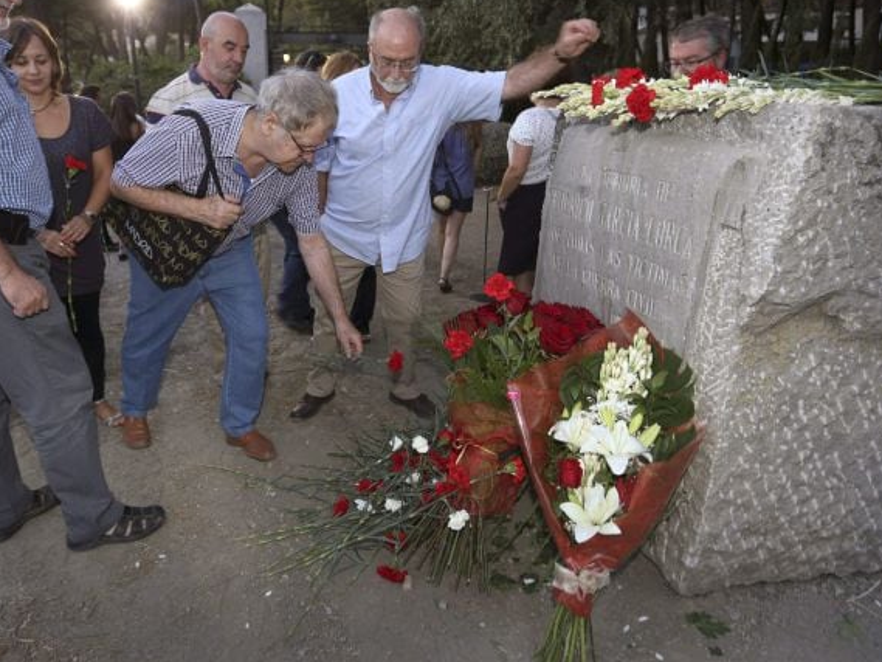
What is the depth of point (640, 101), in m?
2.410
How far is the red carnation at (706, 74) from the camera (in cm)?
235.9
